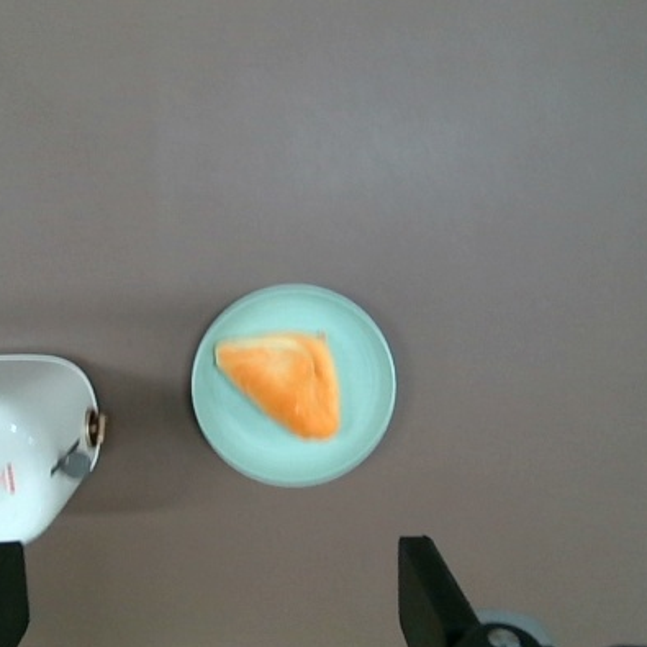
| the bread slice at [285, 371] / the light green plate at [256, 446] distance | 99mm. |
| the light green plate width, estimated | 205mm. |
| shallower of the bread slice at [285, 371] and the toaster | The toaster. |
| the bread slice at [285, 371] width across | 101mm. |
